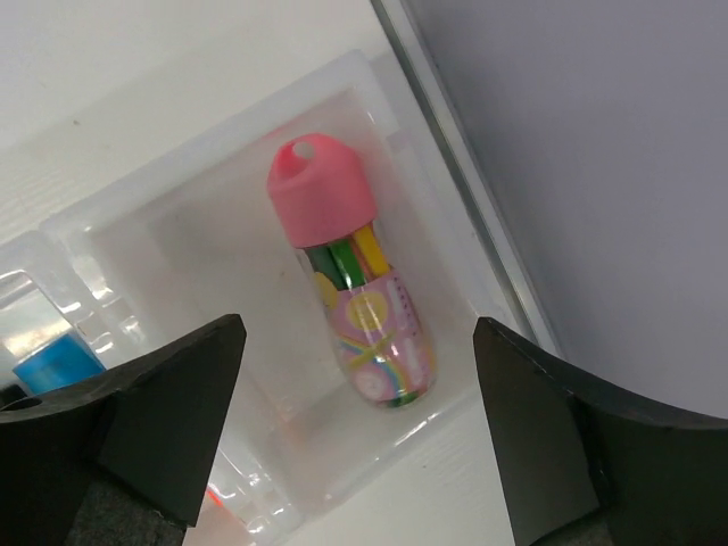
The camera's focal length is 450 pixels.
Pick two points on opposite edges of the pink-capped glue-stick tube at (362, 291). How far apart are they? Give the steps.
Actual size ≈ 13.4 cm
Edge pixels: (298, 138), (409, 402)
Size in pixels = sqrt((409 - 298)^2 + (402 - 138)^2) = 286 px
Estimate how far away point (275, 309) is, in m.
0.235
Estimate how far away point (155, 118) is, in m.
0.208
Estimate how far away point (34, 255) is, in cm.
13.6
